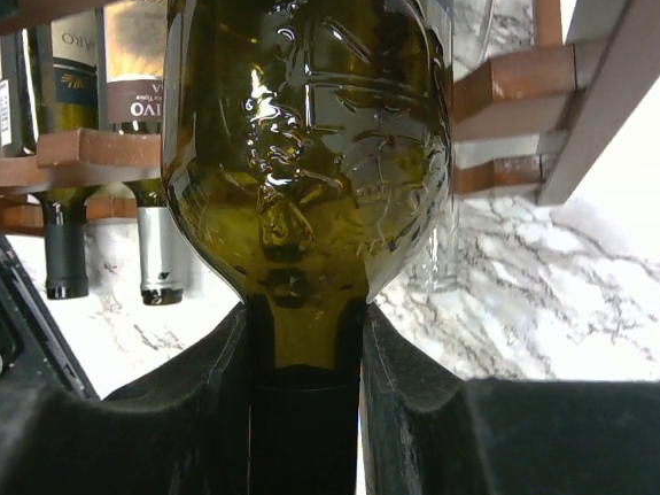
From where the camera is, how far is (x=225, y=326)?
0.12 meters

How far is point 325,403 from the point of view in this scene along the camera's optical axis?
110mm

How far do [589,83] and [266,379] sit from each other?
11.0cm

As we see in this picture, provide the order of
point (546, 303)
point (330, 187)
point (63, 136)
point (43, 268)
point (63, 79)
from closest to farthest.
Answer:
point (330, 187)
point (63, 136)
point (546, 303)
point (63, 79)
point (43, 268)

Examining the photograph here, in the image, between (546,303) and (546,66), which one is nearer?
(546,66)

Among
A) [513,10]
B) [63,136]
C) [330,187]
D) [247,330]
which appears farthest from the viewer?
[513,10]

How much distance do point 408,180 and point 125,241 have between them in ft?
1.08

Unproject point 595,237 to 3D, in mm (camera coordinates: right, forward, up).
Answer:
(151, 253, 6)

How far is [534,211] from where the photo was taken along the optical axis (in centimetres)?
26.6

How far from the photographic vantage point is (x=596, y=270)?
25.1 cm

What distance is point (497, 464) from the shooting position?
3.6 centimetres

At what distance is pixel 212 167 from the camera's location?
0.10 metres

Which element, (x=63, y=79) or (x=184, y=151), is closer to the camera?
(x=184, y=151)

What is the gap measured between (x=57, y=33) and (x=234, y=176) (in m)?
0.32

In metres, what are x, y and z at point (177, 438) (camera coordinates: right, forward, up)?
(-0.021, 0.062, -0.027)

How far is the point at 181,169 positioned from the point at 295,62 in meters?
0.04

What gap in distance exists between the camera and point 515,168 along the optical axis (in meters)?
0.23

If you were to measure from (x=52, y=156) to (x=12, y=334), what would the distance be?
29.0cm

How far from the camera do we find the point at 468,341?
272 mm

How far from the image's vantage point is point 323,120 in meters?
0.09

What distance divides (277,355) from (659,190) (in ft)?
0.80

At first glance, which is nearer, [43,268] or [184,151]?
[184,151]

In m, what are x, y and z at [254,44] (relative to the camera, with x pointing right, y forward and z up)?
(-0.015, 0.091, 0.041)
